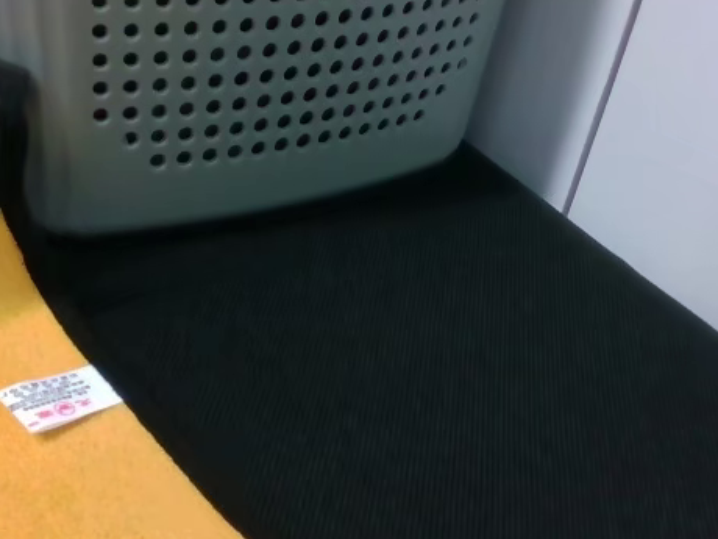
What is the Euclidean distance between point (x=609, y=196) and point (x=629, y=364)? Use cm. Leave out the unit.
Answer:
9
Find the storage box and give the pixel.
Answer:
(x=283, y=71)
